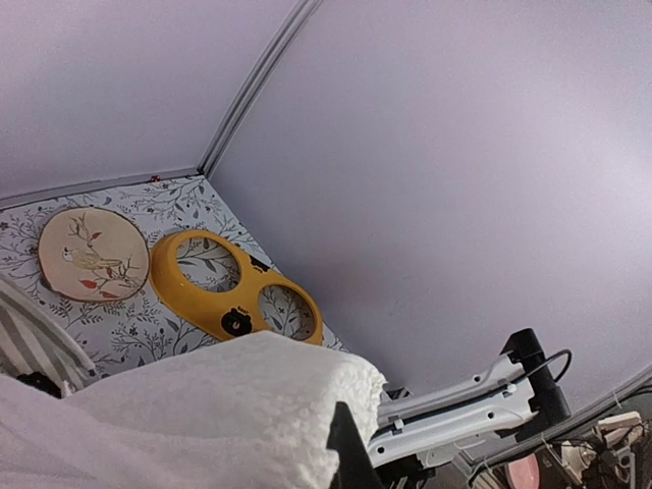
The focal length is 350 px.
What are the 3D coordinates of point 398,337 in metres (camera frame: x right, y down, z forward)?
(0.162, 0.209, 0.710)

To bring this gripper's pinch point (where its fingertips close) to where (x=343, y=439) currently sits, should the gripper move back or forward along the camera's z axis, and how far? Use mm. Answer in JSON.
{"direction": "back", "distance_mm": 23}

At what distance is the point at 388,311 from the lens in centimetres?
70.8

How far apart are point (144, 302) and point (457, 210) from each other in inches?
22.11

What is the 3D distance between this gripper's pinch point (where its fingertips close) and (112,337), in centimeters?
46.8

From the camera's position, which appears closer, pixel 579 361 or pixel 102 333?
pixel 102 333

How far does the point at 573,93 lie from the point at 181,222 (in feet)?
2.54

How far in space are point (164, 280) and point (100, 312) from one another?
12.3 centimetres

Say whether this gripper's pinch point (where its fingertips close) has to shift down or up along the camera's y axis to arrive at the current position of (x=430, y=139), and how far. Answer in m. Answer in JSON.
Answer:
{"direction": "up", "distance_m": 0.233}

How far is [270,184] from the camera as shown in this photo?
0.79 metres

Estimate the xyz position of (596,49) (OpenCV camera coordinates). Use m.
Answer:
(0.459, -0.320, 0.396)

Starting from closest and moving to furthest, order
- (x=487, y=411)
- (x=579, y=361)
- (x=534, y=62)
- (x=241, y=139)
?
1. (x=487, y=411)
2. (x=534, y=62)
3. (x=579, y=361)
4. (x=241, y=139)

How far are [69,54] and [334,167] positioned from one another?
531 millimetres

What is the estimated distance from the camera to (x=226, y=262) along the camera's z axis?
68.2 cm

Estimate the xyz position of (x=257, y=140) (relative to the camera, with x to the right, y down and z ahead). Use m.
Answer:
(-0.154, -0.233, 0.780)

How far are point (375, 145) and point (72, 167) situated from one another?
585 mm

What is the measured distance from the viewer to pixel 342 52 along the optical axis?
629mm

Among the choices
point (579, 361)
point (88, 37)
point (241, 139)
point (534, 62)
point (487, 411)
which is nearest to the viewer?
point (487, 411)

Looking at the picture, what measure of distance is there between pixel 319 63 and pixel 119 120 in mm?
413

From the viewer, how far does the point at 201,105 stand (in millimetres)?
680

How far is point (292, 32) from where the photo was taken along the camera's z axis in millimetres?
655

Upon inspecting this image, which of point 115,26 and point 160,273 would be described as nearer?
point 115,26

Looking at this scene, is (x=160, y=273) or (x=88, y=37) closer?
(x=88, y=37)

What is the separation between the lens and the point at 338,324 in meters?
0.78

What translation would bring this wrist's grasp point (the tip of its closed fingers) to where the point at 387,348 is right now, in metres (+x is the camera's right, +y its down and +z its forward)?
(0.142, 0.188, 0.636)

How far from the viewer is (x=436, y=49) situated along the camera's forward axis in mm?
540

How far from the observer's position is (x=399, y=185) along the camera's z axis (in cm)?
63.8
